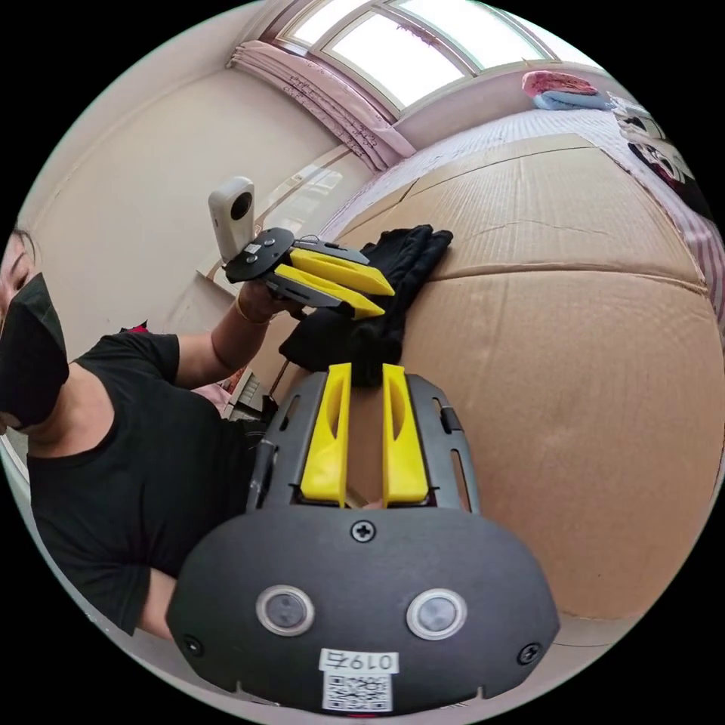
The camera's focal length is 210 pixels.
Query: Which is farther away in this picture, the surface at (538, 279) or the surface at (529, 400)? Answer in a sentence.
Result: The surface at (538, 279) is deeper.
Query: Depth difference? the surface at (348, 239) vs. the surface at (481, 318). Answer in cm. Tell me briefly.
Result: 81.2 cm, approximately.
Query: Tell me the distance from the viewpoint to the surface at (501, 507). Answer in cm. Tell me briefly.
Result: Close to 13.3 cm.
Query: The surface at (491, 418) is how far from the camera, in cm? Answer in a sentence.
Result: That's 17.8 cm.
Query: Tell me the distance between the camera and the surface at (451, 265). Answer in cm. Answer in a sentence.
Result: The surface at (451, 265) sits about 32.2 cm away.
